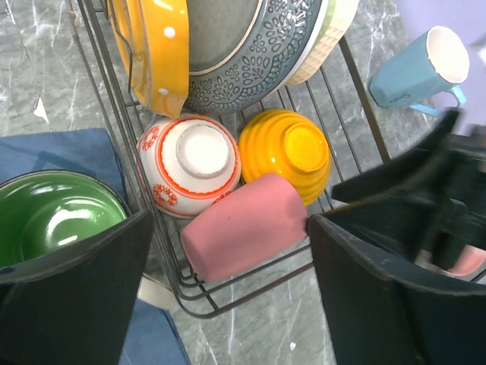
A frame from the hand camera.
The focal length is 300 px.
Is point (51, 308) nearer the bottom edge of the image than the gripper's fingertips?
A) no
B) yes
B)
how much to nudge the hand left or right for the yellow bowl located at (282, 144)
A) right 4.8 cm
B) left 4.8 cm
A)
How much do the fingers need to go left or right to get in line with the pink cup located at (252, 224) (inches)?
right 0.6 in
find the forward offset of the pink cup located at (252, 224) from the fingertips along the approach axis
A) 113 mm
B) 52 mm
B)
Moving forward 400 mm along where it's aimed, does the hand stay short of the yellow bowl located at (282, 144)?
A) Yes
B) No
B)
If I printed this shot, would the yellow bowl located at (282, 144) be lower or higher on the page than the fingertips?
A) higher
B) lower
A)
